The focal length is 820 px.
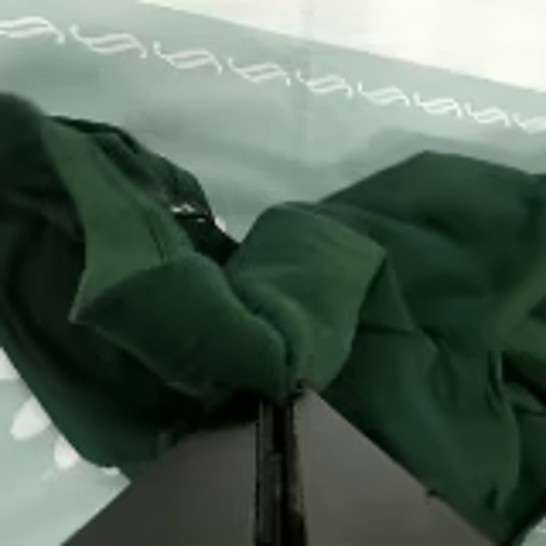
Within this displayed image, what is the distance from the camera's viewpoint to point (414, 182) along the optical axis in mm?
394

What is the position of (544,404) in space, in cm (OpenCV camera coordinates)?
(14.7, 7.1, 44.0)

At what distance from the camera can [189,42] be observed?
347 millimetres

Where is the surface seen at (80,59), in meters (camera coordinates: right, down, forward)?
(-0.076, -0.084, 0.324)

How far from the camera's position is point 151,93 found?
0.34 m

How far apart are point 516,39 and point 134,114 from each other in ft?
0.73

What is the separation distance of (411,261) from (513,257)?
51mm

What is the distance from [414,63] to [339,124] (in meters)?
0.06

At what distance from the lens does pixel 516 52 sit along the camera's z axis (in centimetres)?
43.9

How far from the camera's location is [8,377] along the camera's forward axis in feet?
1.03

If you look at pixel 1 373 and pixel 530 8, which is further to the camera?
pixel 530 8

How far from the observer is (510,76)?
438mm

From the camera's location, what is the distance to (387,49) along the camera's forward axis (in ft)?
1.30

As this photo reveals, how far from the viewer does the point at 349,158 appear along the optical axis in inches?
15.28

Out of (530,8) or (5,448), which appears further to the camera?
(530,8)

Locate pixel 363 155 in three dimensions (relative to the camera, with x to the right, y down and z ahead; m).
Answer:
(0.043, -0.056, 0.392)

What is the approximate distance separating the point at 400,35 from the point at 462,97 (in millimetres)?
48

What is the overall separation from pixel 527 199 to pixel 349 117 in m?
0.10

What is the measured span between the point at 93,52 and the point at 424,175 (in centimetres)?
16.5

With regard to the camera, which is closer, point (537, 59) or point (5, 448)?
point (5, 448)

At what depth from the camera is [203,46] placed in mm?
349
